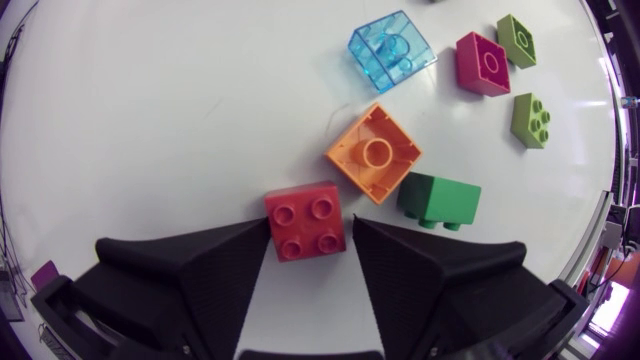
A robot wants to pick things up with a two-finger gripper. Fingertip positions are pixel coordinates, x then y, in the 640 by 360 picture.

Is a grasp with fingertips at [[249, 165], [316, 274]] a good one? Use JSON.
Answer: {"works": true}

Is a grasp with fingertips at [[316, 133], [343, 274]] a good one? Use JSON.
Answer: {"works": false, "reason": "blocked"}

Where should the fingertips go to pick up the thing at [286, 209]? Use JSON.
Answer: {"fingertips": [[291, 167], [318, 261]]}

